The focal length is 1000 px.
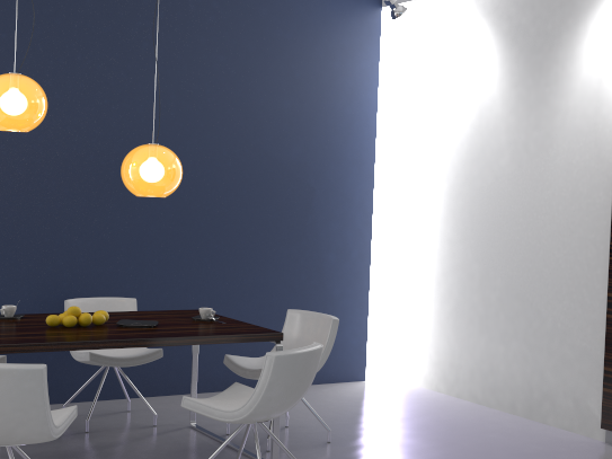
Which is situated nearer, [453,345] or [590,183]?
[590,183]

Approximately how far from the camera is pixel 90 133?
7232 mm

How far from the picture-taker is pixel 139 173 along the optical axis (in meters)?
5.70

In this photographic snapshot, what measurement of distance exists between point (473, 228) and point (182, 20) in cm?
278

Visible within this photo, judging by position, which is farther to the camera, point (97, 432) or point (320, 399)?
point (320, 399)

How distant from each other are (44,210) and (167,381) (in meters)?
1.62

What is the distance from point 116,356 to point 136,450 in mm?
700

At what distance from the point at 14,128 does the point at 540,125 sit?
3.82m

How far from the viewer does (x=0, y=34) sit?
6860 mm

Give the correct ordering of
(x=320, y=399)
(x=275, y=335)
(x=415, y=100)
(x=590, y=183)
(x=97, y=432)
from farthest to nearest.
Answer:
(x=415, y=100)
(x=320, y=399)
(x=590, y=183)
(x=97, y=432)
(x=275, y=335)

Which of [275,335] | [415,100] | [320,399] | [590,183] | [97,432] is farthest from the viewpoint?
[415,100]

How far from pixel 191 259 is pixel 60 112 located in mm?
1493

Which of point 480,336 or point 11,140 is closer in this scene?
point 11,140

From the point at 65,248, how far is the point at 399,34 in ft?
11.6

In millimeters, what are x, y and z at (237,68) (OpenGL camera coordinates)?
(-539, 1262, -7818)

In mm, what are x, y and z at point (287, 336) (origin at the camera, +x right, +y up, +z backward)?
(-121, -717, -6703)

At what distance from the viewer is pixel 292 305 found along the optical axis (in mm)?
8195

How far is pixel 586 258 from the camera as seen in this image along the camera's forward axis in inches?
272

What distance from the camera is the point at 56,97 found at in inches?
279

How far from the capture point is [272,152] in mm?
8019

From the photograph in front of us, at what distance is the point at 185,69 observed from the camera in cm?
759

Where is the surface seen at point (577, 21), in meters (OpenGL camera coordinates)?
(1.91, 1.46, -7.00)

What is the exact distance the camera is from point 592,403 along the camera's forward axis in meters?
6.84
